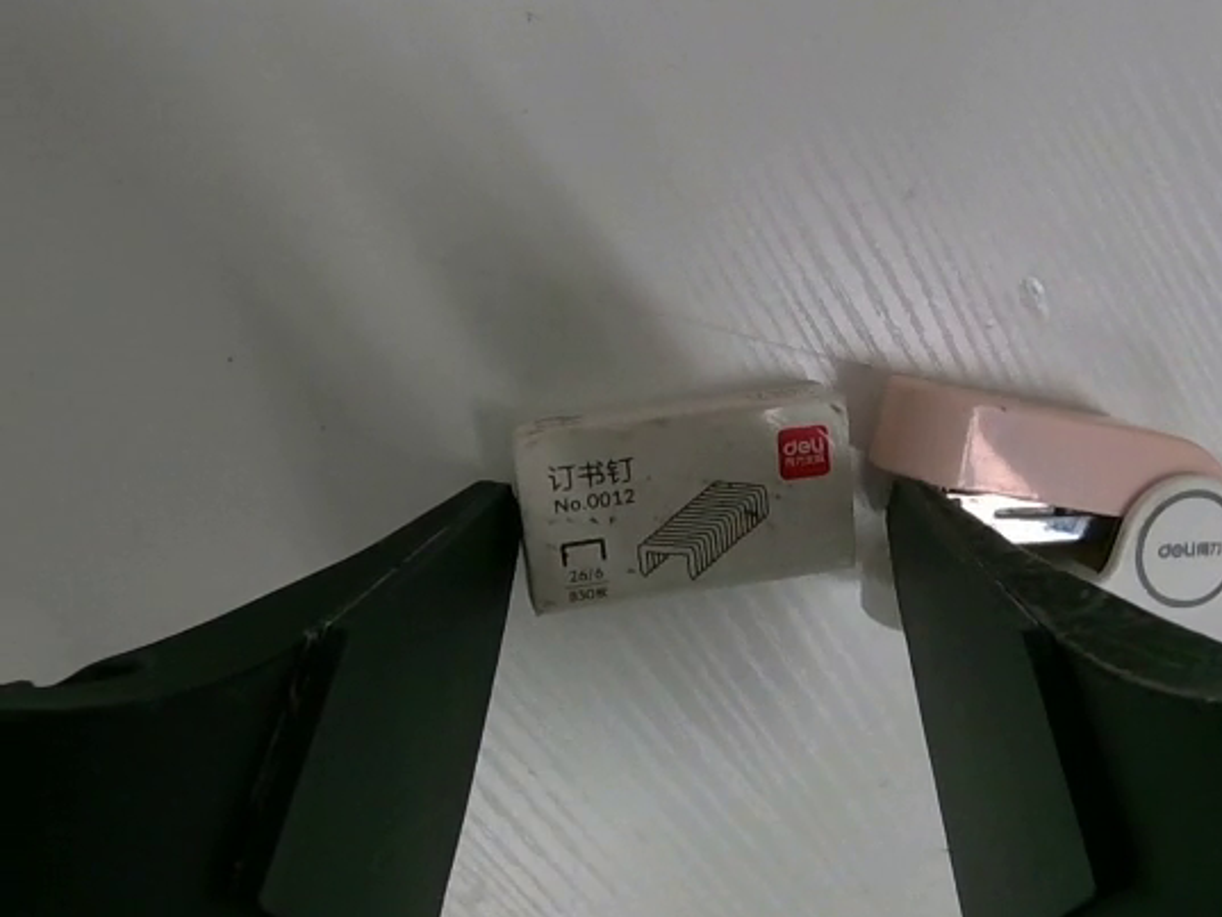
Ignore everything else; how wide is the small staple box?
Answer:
about 3.1 cm
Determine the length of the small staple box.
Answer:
about 5.4 cm
